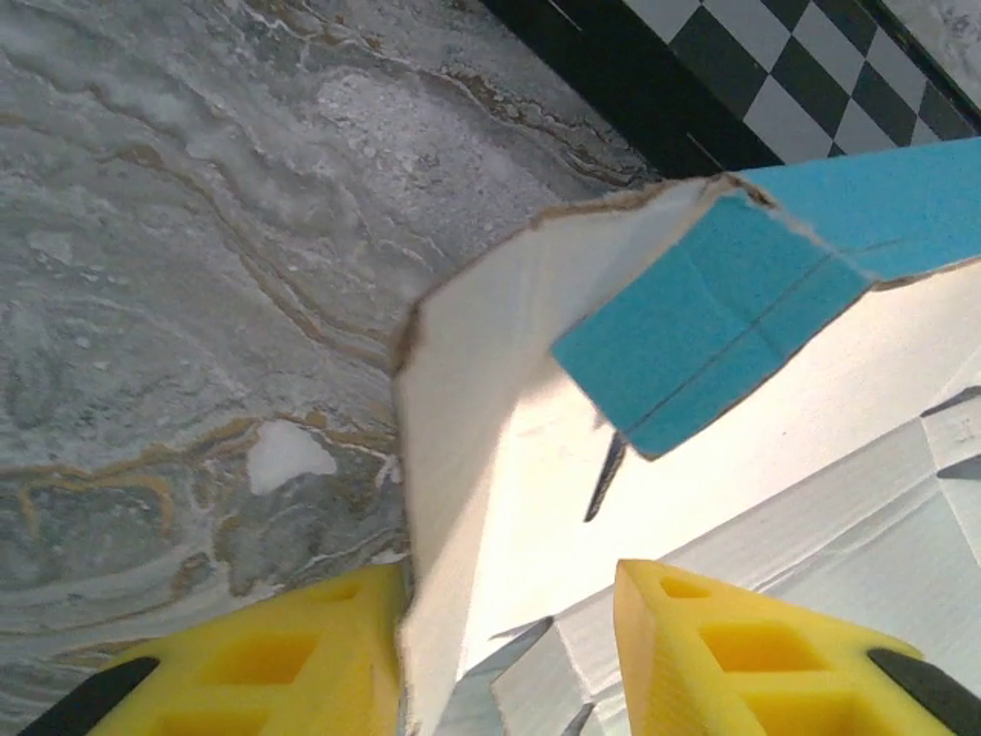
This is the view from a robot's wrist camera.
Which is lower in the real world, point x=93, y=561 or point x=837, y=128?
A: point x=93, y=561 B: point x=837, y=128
A
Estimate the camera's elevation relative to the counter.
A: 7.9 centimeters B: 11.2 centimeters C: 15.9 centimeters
C
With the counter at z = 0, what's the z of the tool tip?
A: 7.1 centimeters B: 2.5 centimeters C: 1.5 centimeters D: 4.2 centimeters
A
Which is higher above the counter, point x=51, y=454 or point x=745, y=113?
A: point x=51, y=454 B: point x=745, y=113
B
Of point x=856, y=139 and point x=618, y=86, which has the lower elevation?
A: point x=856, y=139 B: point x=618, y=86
B
